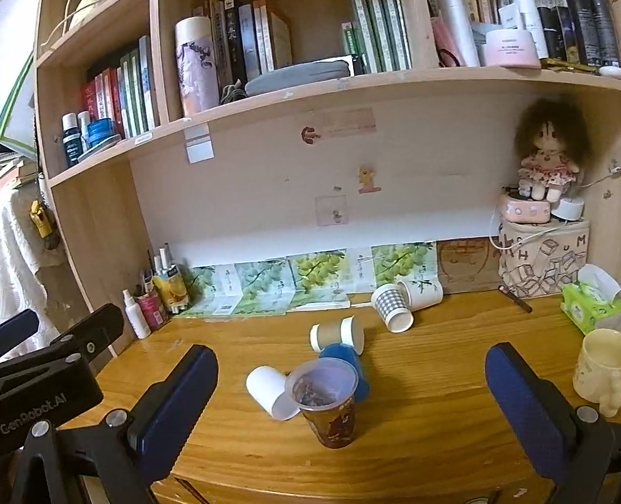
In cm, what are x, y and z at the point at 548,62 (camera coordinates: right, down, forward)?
(32.5, -27.5, 30.7)

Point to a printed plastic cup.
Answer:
[328, 402]

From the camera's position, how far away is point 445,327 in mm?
585

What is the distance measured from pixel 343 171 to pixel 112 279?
641 millimetres

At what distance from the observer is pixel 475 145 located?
2.076 feet

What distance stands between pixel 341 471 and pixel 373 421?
0.10m

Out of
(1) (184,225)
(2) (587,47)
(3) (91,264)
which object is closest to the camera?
(2) (587,47)

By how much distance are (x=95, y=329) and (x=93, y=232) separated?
2.307ft

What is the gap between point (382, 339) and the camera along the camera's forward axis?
60.1cm

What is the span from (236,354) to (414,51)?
0.65m

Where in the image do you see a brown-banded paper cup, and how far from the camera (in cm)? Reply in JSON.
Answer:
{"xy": [338, 335], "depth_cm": 55.6}

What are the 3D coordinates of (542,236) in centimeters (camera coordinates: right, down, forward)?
(46.7, -3.3, 53.6)

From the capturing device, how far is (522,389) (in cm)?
7.7

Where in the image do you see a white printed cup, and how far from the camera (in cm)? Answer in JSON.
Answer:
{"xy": [422, 293], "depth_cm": 63.2}

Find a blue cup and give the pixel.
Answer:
[351, 358]

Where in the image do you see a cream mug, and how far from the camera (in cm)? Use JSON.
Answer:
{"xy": [602, 368], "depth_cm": 27.7}

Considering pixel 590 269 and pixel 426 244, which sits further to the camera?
pixel 426 244

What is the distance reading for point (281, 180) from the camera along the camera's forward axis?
0.76 meters

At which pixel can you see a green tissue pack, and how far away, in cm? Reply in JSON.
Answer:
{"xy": [592, 305], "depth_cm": 41.0}

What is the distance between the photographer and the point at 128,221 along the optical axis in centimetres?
80.5

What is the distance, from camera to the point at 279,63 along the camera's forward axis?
53.5 cm

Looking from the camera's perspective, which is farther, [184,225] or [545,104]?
[184,225]

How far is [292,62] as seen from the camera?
61.8 cm
